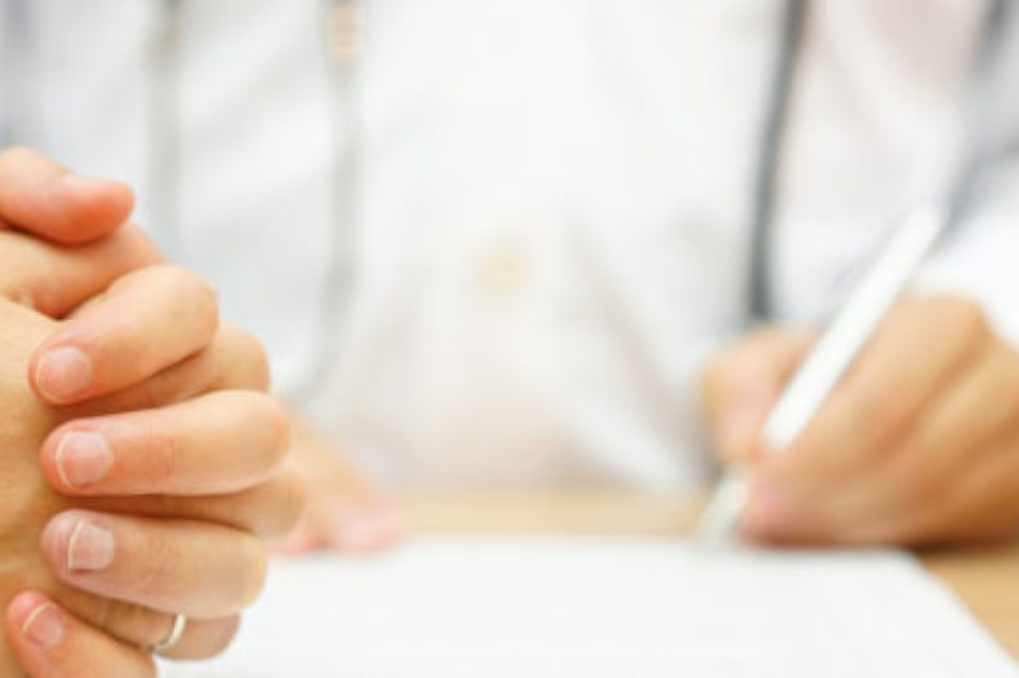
**Grasp planning: width of the white pen at (831, 357) (mm)? Return JSON.**
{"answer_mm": 11}

